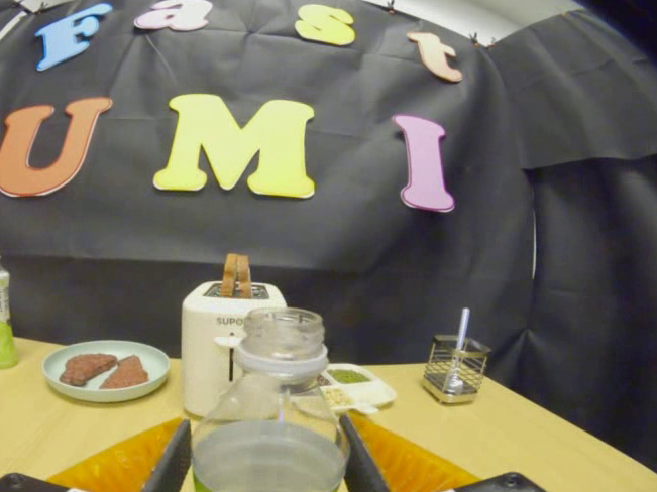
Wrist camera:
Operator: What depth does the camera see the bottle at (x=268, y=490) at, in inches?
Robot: about 3.1 in
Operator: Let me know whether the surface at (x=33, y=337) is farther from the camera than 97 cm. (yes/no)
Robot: no
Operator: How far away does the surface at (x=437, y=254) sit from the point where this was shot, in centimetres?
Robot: about 77.9 cm
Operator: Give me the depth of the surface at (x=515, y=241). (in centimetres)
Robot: about 87.1 cm
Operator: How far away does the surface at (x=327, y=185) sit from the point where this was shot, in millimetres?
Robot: about 707 mm
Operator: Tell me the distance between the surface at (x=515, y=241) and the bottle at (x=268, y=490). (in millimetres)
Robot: about 996 mm
